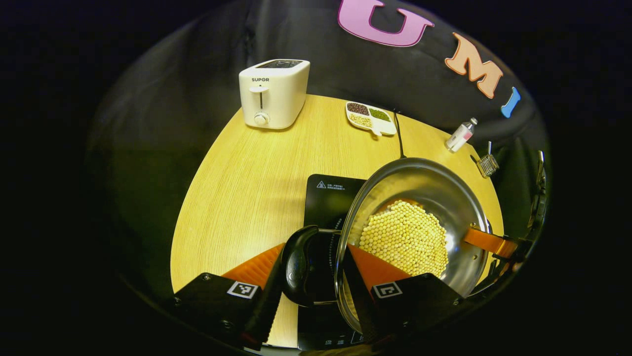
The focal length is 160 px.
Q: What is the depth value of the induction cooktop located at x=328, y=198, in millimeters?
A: Around 211 mm.
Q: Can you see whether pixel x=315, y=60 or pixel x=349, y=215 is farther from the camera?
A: Pixel x=315, y=60.
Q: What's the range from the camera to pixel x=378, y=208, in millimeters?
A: Around 199 mm.
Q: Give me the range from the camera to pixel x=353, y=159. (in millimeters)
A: Around 324 mm.
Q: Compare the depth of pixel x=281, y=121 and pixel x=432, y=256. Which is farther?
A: Pixel x=281, y=121.
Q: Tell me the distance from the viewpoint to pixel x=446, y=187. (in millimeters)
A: Around 176 mm.
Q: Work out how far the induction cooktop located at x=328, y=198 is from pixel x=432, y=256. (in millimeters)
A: Around 197 mm.
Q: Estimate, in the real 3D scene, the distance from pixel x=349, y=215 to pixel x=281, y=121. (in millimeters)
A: Around 277 mm.
